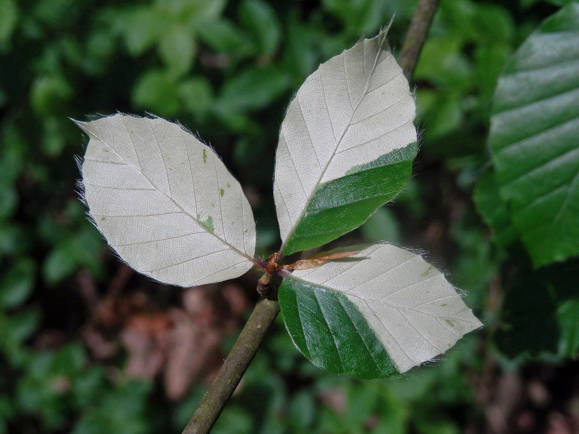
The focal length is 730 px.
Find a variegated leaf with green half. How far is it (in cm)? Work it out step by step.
Location: (343, 145)
Opposite edges: (296, 251), (387, 29)
Span in pixels = √((387 − 296)² + (251 − 29)²) = 240 px
Physical span ≈ 5.7 cm
Depth = focal length × physical span ÷ span in pixels = 730 × 5.7 ÷ 240 = 17.3 cm
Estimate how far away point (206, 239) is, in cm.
17.5
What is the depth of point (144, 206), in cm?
17.3
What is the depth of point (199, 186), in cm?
17.4
